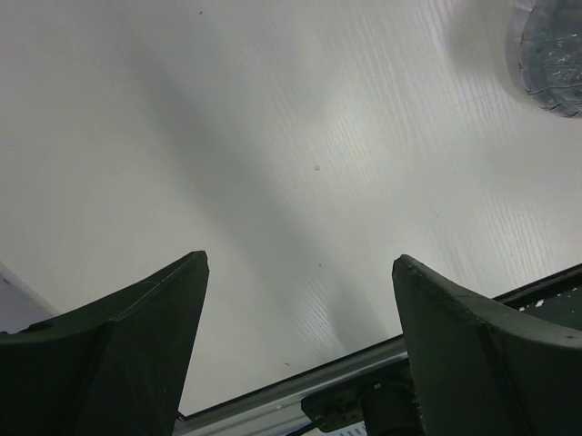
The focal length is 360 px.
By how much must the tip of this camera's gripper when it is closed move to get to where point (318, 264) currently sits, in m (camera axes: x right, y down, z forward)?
(0.021, 0.025, 0.188)

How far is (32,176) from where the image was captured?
28.1 cm

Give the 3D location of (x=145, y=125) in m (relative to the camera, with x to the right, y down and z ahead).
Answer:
(-0.113, -0.070, 0.265)

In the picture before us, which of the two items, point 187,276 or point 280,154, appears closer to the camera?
point 187,276

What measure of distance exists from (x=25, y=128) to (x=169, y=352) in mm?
249

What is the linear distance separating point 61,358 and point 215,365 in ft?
1.22

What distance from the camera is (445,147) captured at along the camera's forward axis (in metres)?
0.28

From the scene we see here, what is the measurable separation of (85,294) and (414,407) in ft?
1.21

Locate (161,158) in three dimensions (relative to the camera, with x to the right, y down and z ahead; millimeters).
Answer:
(-106, -47, 278)

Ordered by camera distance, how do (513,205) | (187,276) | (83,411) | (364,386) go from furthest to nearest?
(364,386) > (513,205) > (187,276) > (83,411)

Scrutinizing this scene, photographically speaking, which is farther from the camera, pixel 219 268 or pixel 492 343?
pixel 219 268

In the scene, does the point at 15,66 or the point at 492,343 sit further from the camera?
the point at 15,66

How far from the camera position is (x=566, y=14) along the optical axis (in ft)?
0.69

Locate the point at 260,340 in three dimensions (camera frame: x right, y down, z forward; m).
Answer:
(-0.038, 0.131, 0.383)

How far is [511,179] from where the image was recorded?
301mm

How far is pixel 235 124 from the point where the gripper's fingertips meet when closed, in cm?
15.6

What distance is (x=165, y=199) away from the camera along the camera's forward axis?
0.30 meters

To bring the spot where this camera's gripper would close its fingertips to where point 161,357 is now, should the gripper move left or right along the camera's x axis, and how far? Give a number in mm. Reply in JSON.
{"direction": "left", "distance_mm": 40}

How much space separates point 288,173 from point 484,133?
0.521 feet

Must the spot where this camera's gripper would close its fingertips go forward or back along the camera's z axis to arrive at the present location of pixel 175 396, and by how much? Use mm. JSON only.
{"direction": "back", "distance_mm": 36}

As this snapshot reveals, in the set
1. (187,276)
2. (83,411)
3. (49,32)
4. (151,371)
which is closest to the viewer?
(83,411)

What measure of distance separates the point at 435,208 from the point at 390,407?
22.8cm

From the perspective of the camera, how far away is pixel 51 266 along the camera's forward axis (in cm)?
32.4

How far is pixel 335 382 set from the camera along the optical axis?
412 millimetres

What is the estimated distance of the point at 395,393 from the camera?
1.312 ft

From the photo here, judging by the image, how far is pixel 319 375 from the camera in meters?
0.41
